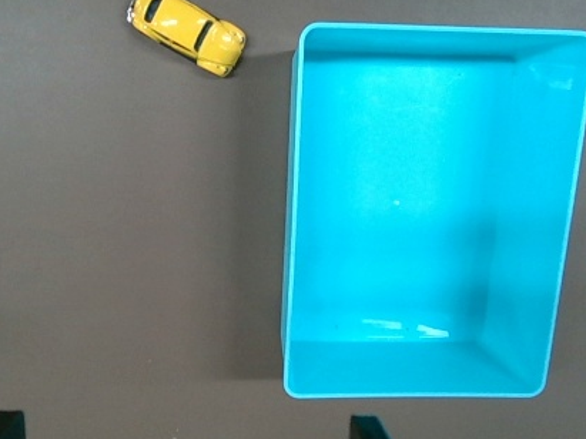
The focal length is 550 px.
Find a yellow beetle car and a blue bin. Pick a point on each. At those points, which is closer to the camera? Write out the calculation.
Yellow beetle car: at (173, 22), depth ≈ 49.1 cm
Blue bin: at (435, 147), depth ≈ 55.4 cm
Depths: 49.1 < 55.4
Closer to the camera: yellow beetle car
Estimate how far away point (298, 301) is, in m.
0.58
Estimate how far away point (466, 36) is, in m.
0.46
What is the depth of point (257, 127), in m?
0.55
